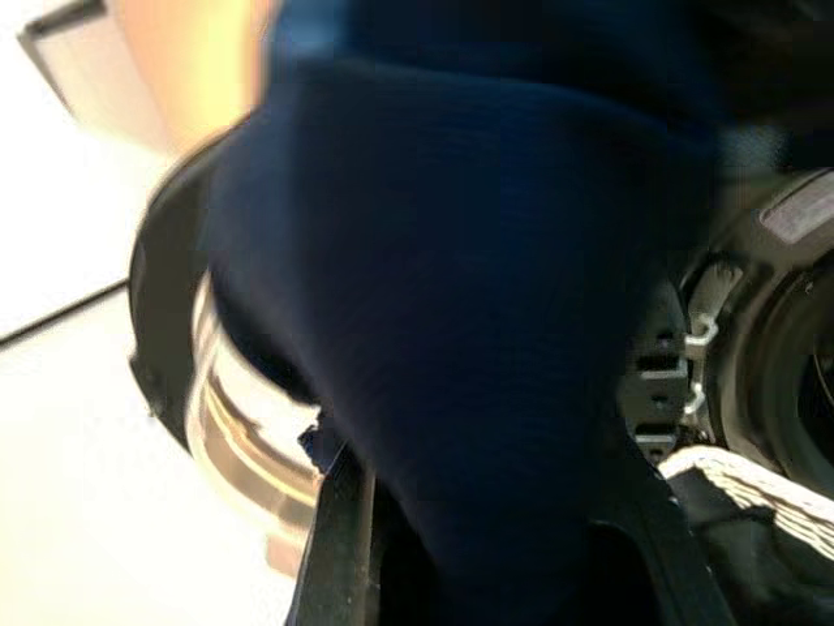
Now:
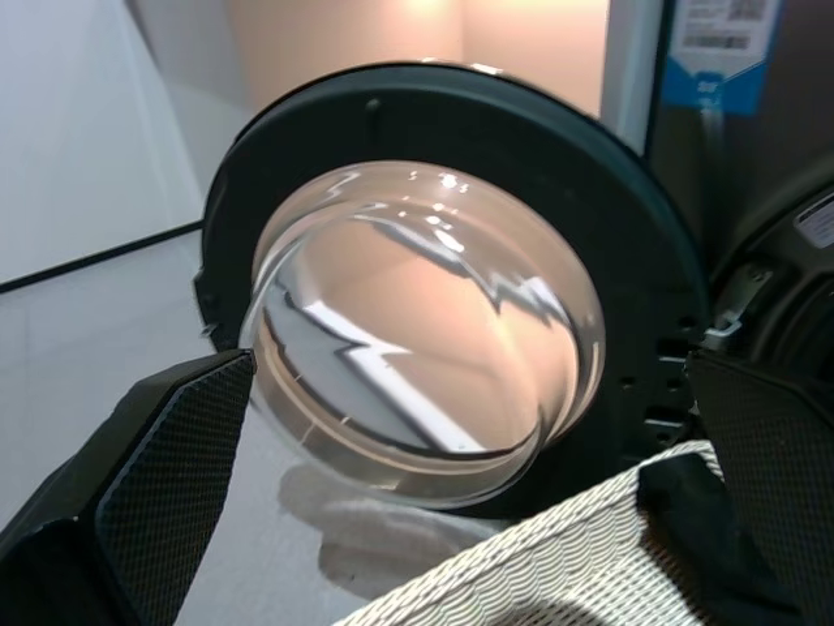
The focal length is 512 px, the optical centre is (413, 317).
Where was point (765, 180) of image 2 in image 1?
[723, 180]
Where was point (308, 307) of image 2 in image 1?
[258, 380]
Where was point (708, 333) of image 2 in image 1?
[687, 342]
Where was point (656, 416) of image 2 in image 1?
[645, 433]
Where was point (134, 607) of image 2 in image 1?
on the gripper
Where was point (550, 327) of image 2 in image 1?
hidden
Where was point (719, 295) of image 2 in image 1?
[691, 297]
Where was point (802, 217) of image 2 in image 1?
[765, 215]
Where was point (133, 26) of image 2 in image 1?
[33, 79]
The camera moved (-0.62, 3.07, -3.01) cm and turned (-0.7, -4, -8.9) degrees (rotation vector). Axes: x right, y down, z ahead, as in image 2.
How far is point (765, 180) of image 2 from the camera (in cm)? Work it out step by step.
Same point in image 1: (723, 180)
Lens distortion: small
With the camera's turn undone = (723, 180) rotated by (0.7, 4, 8.9) degrees = (794, 222)
Disparity in y = 222 − 180 = 42 px
Pixels from centre = 222 − 317 = -95 px
Depth = (focal length × move down − pixels from centre × move ahead) ÷ disparity = (512 × 3.07 − (-95) × (-3.01)) ÷ 42 = (1571.84 − 285.95) ÷ 42 = 1285.89 ÷ 42 = 30.6 cm
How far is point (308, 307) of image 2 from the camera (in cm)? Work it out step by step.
Same point in image 1: (258, 380)
Lens distortion: small
With the camera's turn undone = (258, 380) rotated by (0.7, 4, 8.9) degrees = (289, 351)
Disparity in y = 351 − 307 = 44 px
Pixels from centre = 351 − 317 = 34 px
Depth = (focal length × move down − pixels from centre × move ahead) ÷ disparity = (512 × 3.07 − 34 × (-3.01)) ÷ 44 = (1571.84 − (-102.34)) ÷ 44 = 1674.18 ÷ 44 = 38.0 cm
